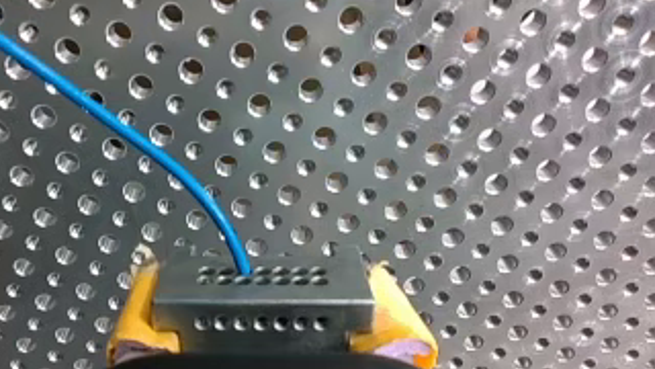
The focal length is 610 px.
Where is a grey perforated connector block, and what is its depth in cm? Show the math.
Pixel: (287, 310)
Opposite edges: (153, 310), (372, 300)
Size in pixels = √((372 − 153)² + (310 − 300)²) = 219 px
Physical size ≈ 4.0 cm
Distance = focal length × physical size ÷ size in pixels = 610 × 4.0 ÷ 219 = 11.1 cm
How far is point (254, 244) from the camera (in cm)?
26.6
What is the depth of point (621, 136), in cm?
23.7
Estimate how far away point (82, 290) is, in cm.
27.8
